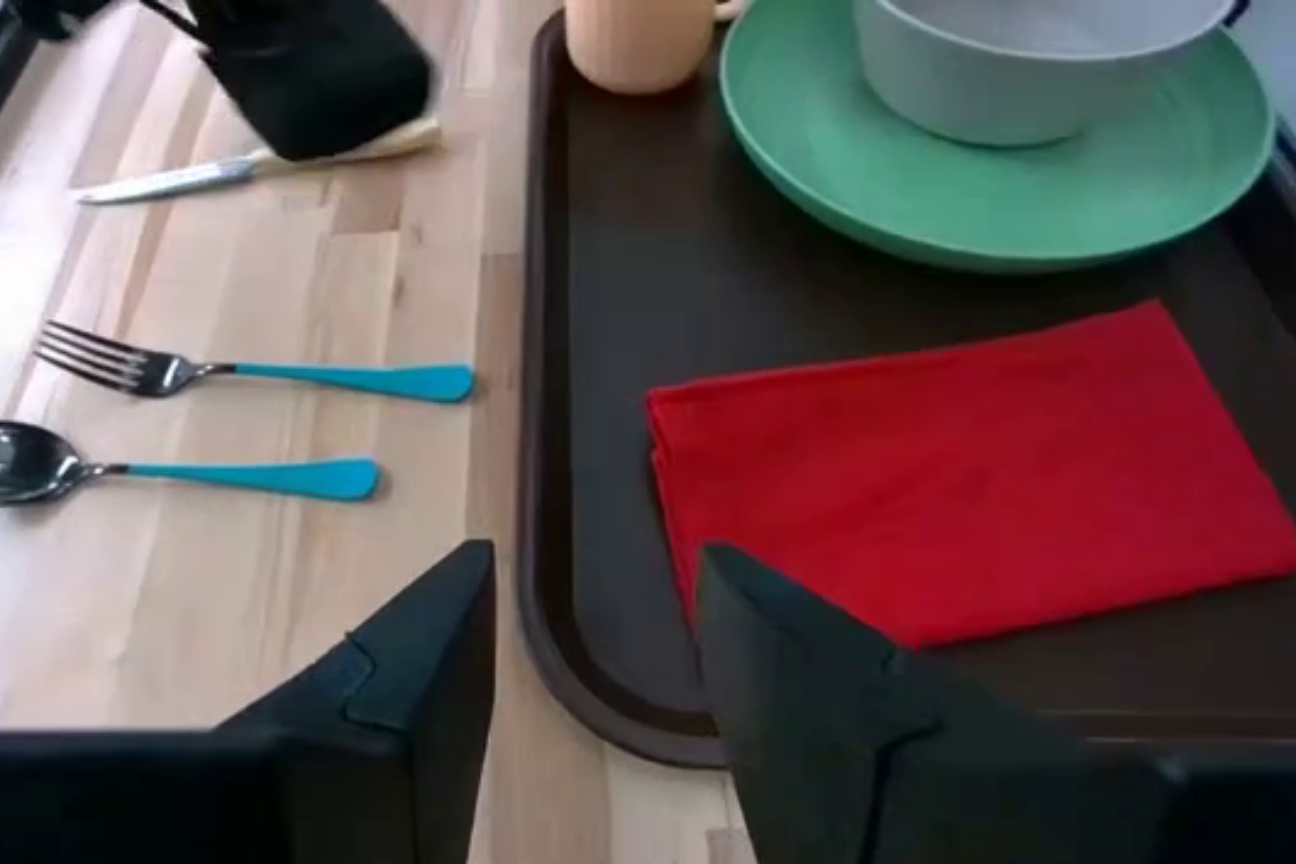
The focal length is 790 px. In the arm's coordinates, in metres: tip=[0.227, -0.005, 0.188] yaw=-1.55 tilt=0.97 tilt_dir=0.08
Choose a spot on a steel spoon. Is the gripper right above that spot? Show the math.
Steel spoon: at (128, 464)
Going straight down, the gripper lands at: (618, 831)
Gap right in the image ≈ -0.207 m
Gap up in the image ≈ 0.147 m
Image right, in the arm's axes = (cos(yaw), sin(yaw)) = (cos(-1.55), sin(-1.55)) = (0.021, -1.000)
Image up, in the arm's axes = (-sin(yaw), cos(yaw)) = (1.000, 0.021)
Move = gap right · image right + gap up · image up = -0.207 · (0.021, -1.000) + 0.147 · (1.000, 0.021) = (0.143, 0.210) m
New position = tip + move = (0.227, -0.005) + (0.143, 0.210) = (0.370, 0.205) m
Length of the move = √(0.143² + 0.210²) = 0.254 m
Lined up (within 0.02 m)? 0.254 ≥ 0.02, so no
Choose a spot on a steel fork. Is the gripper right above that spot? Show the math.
Steel fork: at (250, 369)
Going straight down, the gripper lands at: (618, 831)
Gap right in the image ≈ -0.160 m
Gap up in the image ≈ 0.196 m
Image right, in the arm's axes = (cos(yaw), sin(yaw)) = (cos(-1.55), sin(-1.55)) = (0.021, -1.000)
Image up, in the arm's axes = (-sin(yaw), cos(yaw)) = (1.000, 0.021)
Move = gap right · image right + gap up · image up = -0.160 · (0.021, -1.000) + 0.196 · (1.000, 0.021) = (0.193, 0.164) m
New position = tip + move = (0.227, -0.005) + (0.193, 0.164) = (0.420, 0.159) m
Length of the move = √(0.193² + 0.164²) = 0.253 m
Lined up (within 0.02 m)? 0.253 ≥ 0.02, so no
